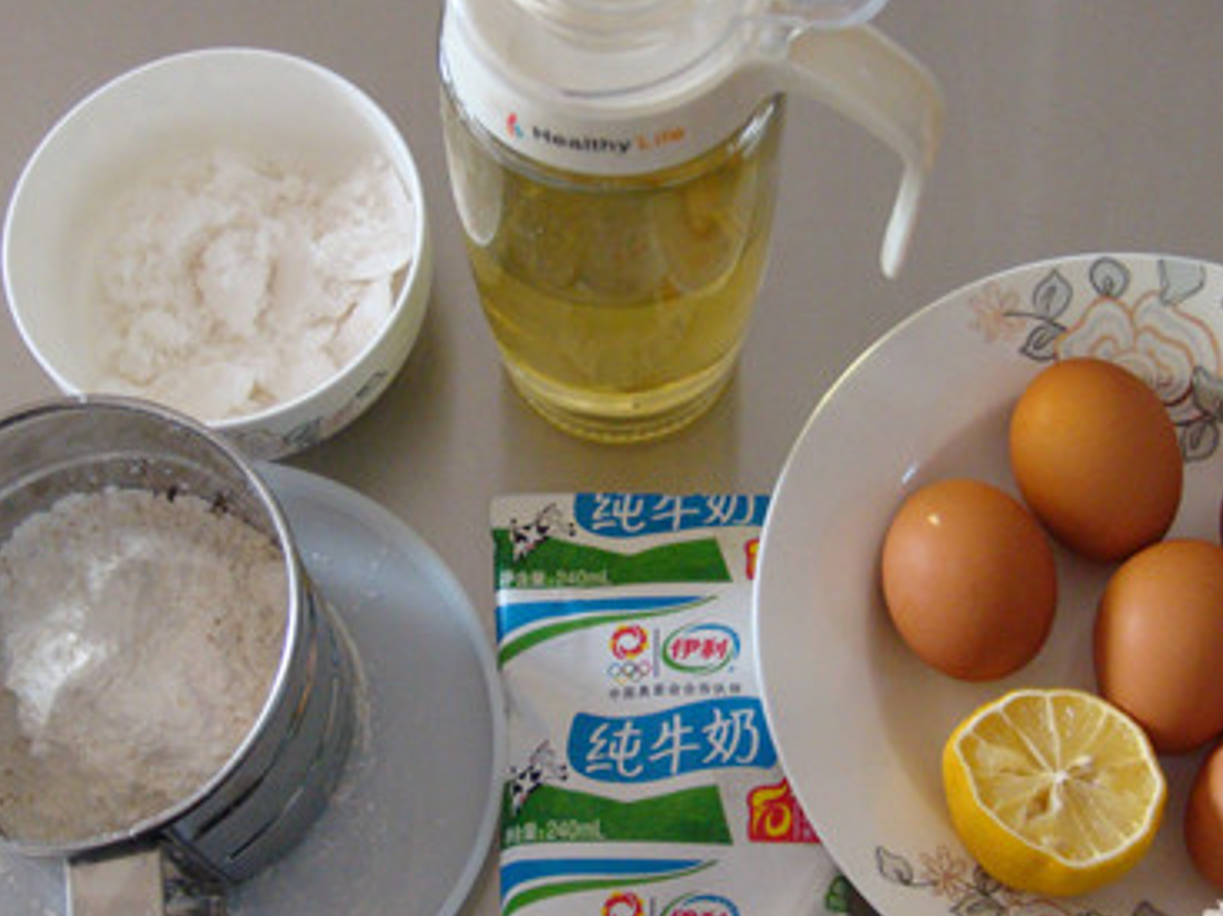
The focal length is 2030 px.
Quick check: width of the white ceramic bowl at (178, 134)?
[a] 26.0cm
[b] 57.3cm
[c] 11.8cm

c

How wide is the bowl rim at (278, 64) from the gripper's point of view?
[a] 6.3cm
[b] 11.9cm

b

In the real world, how wide is the halved lemon at (1054, 791)?
[a] 3.0cm
[b] 5.6cm
[c] 0.9cm
[d] 1.6cm

b

